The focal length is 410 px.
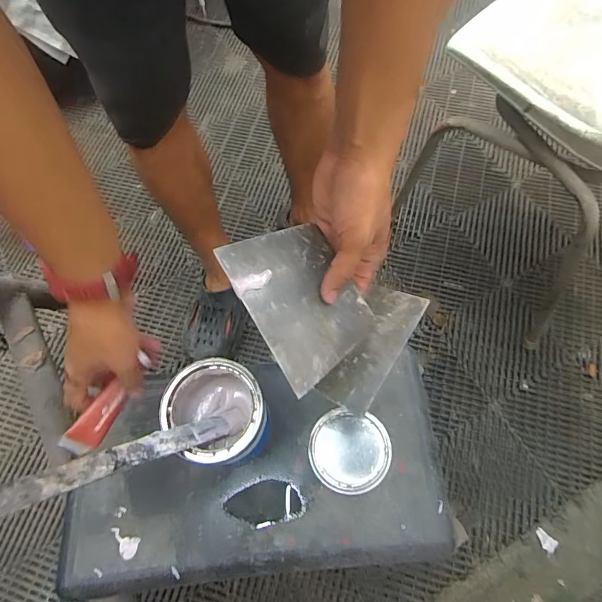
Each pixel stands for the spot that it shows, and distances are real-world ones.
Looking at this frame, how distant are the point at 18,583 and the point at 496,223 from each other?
1.238 m

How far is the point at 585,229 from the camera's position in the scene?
60.9 cm

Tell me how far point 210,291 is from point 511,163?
82.8 centimetres

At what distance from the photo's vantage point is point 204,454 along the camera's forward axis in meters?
0.418

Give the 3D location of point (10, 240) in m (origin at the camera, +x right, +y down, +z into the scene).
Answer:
(-0.727, -0.153, 1.035)

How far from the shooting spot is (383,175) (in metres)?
0.330

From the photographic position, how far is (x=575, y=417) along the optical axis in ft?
2.631

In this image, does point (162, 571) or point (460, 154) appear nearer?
point (162, 571)

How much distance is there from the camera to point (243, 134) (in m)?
1.154

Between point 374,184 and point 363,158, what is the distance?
2.2 centimetres

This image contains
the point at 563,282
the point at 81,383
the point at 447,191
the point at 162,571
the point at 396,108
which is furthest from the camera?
the point at 447,191

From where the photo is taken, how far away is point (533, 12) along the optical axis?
0.703 metres

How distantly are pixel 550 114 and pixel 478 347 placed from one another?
472mm

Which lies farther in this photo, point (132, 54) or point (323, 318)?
point (132, 54)

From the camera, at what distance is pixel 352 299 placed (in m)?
0.380

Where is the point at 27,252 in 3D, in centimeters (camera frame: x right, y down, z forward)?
(-68.4, -12.2, 103.4)

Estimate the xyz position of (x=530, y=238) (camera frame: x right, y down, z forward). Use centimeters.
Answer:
(54.6, -14.8, 98.2)

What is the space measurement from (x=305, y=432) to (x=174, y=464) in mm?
169

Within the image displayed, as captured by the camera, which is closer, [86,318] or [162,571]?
[86,318]

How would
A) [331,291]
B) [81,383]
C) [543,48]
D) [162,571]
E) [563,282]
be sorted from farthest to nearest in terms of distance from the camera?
[563,282] > [543,48] > [162,571] > [81,383] > [331,291]

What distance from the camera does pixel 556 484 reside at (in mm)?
754

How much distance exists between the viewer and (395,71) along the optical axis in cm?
29.7

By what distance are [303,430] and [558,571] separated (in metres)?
0.566
